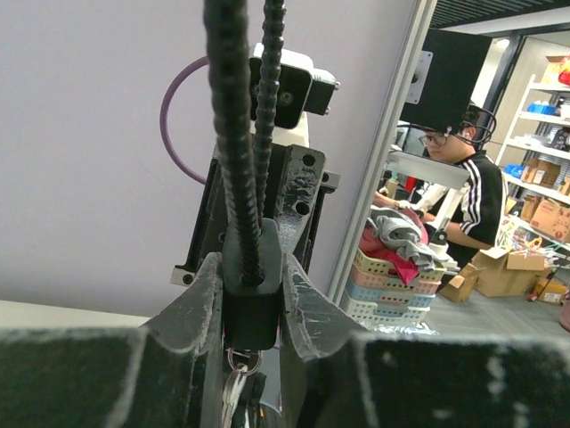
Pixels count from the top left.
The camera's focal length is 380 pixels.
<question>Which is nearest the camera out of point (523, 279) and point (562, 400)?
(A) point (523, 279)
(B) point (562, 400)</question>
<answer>(B) point (562, 400)</answer>
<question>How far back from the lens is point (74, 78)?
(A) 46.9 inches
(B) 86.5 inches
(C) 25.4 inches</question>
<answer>(C) 25.4 inches</answer>
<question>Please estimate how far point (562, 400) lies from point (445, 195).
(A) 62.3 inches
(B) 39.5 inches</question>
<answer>(A) 62.3 inches</answer>
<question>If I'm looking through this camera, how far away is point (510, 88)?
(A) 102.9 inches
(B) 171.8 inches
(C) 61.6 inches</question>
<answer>(B) 171.8 inches</answer>
